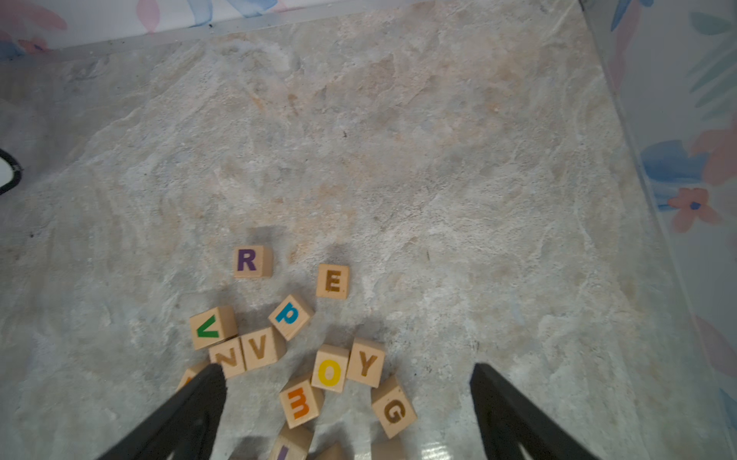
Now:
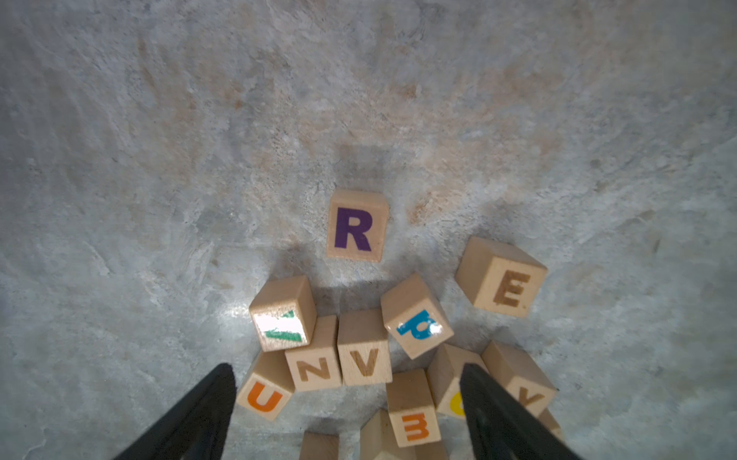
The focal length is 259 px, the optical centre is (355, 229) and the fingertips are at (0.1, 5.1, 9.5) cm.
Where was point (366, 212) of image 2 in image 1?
[252, 250]
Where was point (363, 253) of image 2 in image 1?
[252, 272]
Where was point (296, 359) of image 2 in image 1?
[215, 352]
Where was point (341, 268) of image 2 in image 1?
[252, 298]
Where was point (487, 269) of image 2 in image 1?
[319, 272]
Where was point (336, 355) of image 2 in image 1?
[240, 345]
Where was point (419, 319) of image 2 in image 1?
[287, 309]
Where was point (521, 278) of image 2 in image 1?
[336, 273]
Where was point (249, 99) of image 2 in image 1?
[206, 214]
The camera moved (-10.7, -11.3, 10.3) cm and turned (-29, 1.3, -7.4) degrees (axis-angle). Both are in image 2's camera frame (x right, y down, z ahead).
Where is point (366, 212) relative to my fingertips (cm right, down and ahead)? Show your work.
Match in image 1: (252, 250)
Lens distortion: small
With the camera's turn undone = (252, 250) rotated by (29, -1.3, 7.4) degrees = (240, 95)
Parallax in x = 240 - 366 = -126 px
Pixels from centre = 240 - 355 = -115 px
Depth = (focal length * move right - pixels from centre * move ahead) / parallax = (259 * (-10.7) - (-115) * 10.3) / (-126) = (-2771.3 - (-1184.5)) / (-126) = -1586.8 / (-126) = 12.6 cm
Right of the camera = (x - centre x) * depth / focal length = (366 - 355) * 12.6 / 259 = 0.5 cm
Down from the camera = (y - centre y) * depth / focal length = (212 - 229) * 12.6 / 259 = -0.8 cm
From the fingertips = (right, down, depth) - fingertips = (0.5, -0.8, 12.6) - (0.1, 5.1, 9.5) = (0.4, -5.9, 3.1) cm
Between the fingers? no
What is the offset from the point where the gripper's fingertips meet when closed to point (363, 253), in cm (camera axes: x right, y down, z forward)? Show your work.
Match in image 1: (252, 272)
Lens distortion: small
With the camera's turn undone = (252, 272) rotated by (29, -1.3, 7.4) degrees = (242, 121)
Parallax in y = 121 - 253 = -132 px
Pixels from centre = 121 - 229 = -108 px
Depth = (focal length * move down - pixels from centre * move ahead) / parallax = (259 * (-11.3) - (-108) * 10.3) / (-132) = (-2926.7 - (-1112.4)) / (-132) = -1814.3 / (-132) = 13.7 cm
Right of the camera = (x - centre x) * depth / focal length = (363 - 355) * 13.7 / 259 = 0.4 cm
Down from the camera = (y - centre y) * depth / focal length = (253 - 229) * 13.7 / 259 = 1.3 cm
From the fingertips = (right, down, depth) - fingertips = (0.4, 1.3, 13.7) - (0.1, 5.1, 9.5) = (0.3, -3.8, 4.2) cm
Between the fingers? no
